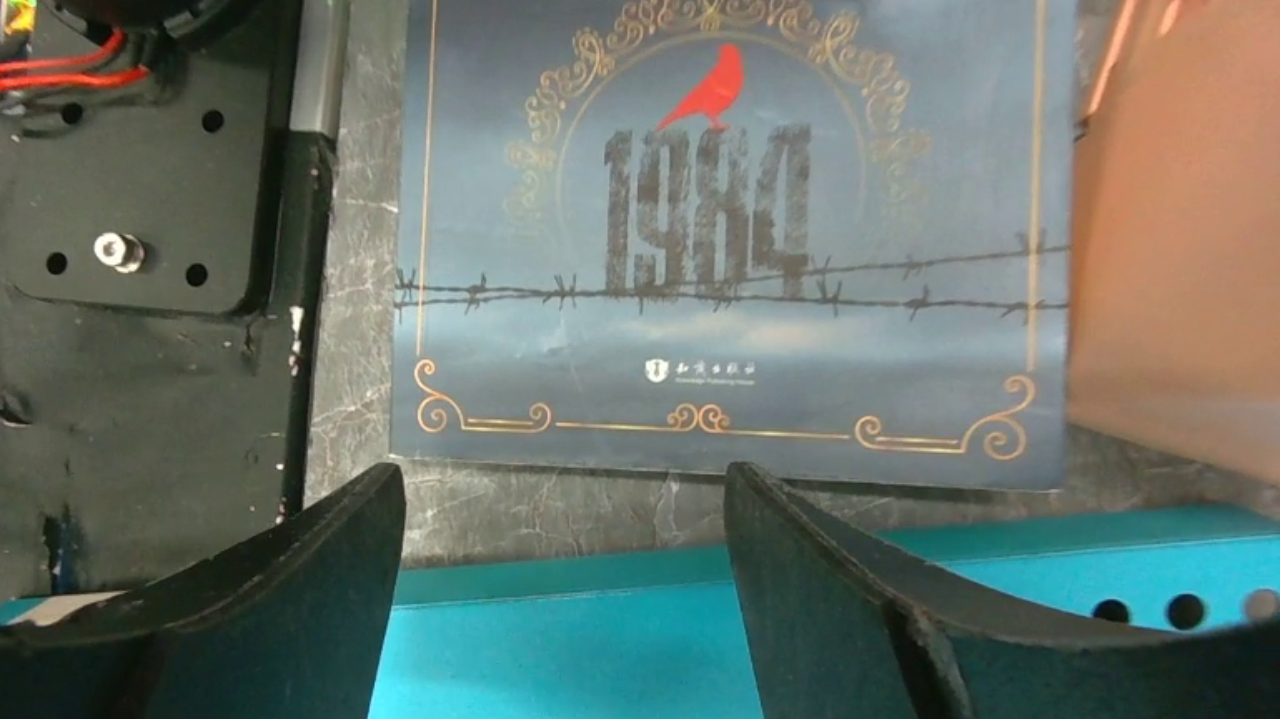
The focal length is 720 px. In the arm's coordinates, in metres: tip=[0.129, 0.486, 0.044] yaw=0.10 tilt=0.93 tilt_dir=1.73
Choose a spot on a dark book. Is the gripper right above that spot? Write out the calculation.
Dark book: pixel (733, 242)
Going straight down, the gripper lands at: (569, 471)
Offset right in the image ≈ 0.036 m
Offset up in the image ≈ 0.051 m
Image right, in the arm's axes = (cos(yaw), sin(yaw)) = (cos(0.10), sin(0.10)) = (0.995, 0.100)
Image up, in the arm's axes = (-sin(yaw), cos(yaw)) = (-0.100, 0.995)
Move = offset right · image right + offset up · image up = 0.036 · (0.995, 0.100) + 0.051 · (-0.100, 0.995) = (0.031, 0.054) m
Target = tip + move = (0.129, 0.486) + (0.031, 0.054) = (0.160, 0.540) m
Distance to move = √(0.031² + 0.054²) = 0.062 m
Lined up (within 0.02 m)? 0.062 ≥ 0.02, so no
